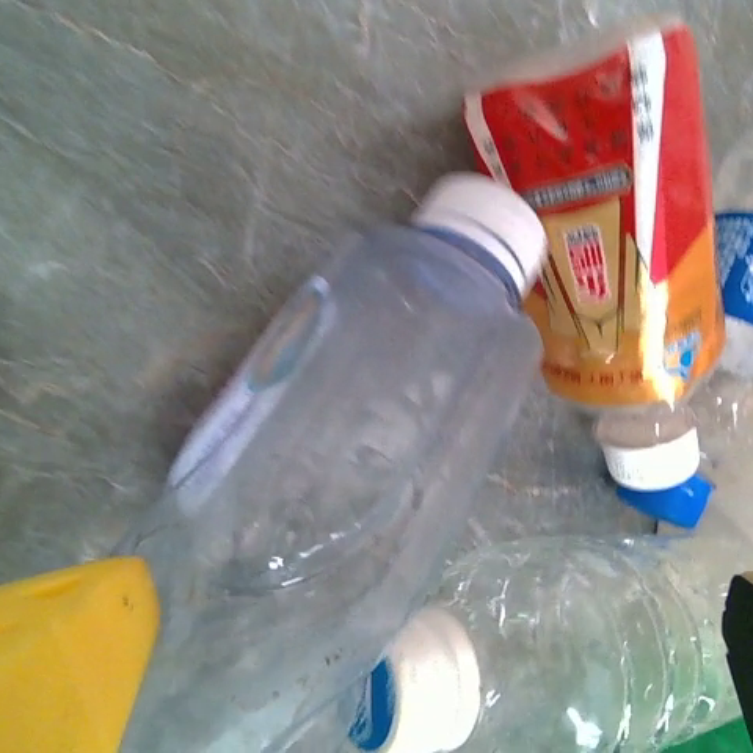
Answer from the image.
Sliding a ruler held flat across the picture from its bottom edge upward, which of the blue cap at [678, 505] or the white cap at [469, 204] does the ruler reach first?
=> the blue cap
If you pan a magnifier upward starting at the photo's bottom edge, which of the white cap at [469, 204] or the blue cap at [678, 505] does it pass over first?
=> the blue cap
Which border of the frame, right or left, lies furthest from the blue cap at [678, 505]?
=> left
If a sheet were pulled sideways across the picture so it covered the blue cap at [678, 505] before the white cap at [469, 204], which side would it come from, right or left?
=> right
